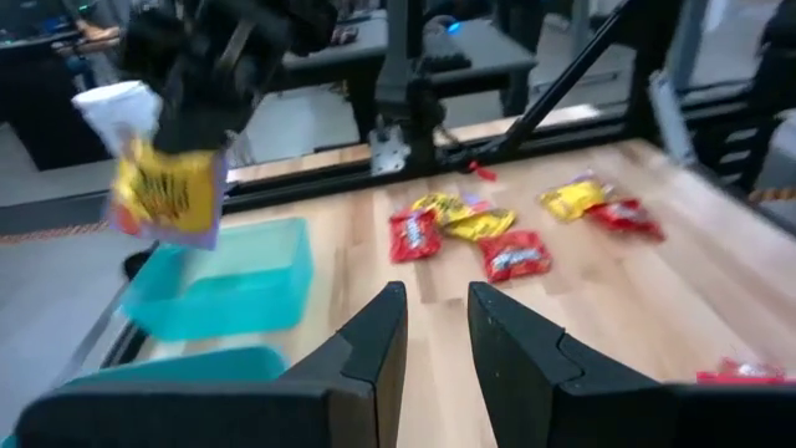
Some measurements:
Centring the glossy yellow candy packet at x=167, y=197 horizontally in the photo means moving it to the right.
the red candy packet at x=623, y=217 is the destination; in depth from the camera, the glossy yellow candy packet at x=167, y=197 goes farther
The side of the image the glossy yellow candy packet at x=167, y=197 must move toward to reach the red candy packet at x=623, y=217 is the right.
